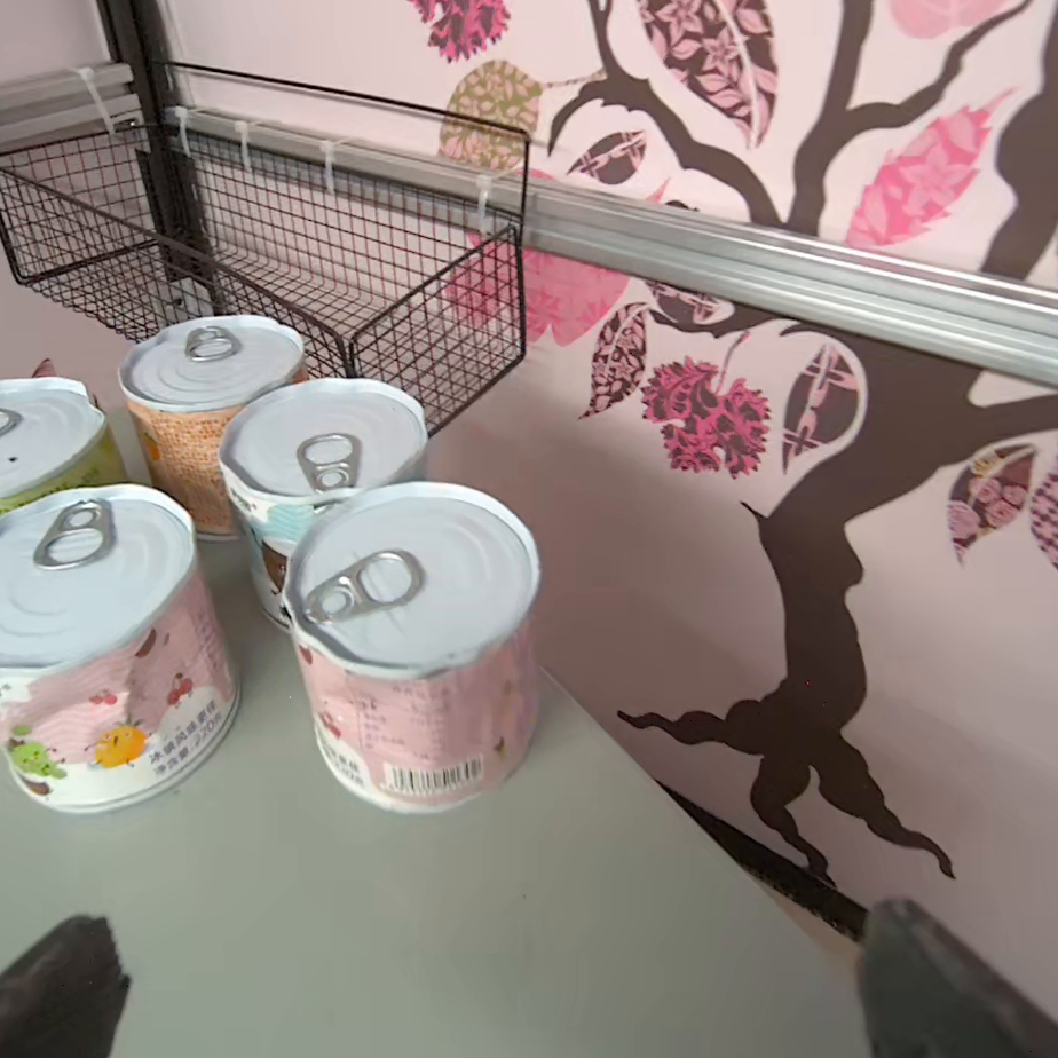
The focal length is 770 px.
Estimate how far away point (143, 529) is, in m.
0.24
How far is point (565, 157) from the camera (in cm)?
45.6
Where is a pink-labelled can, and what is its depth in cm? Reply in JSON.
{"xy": [415, 573], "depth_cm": 22.3}
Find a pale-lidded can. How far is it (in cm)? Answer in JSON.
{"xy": [71, 624], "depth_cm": 21.2}
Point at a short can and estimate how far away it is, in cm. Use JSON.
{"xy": [9, 443], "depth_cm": 28.0}
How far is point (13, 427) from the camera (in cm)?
28.7
